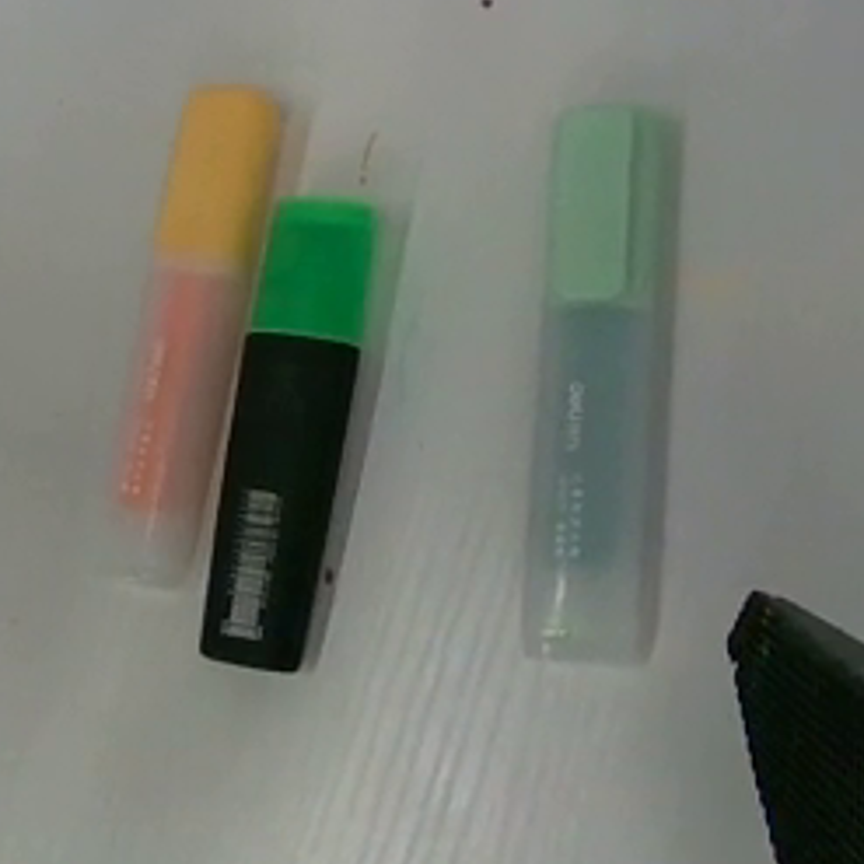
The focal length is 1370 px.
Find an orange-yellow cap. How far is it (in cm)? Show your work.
Pixel: (229, 134)
Endpoints: (203, 261), (237, 90)
Span in the image = √((237 - 203)² + (261 - 90)²) = 174 px
True span ≈ 4.2 cm
Depth = focal length · true span / span in the image = 1370 · 4.2 / 174 = 33.1 cm
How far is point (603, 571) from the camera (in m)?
0.272
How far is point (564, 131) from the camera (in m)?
0.290
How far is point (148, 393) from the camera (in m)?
0.314
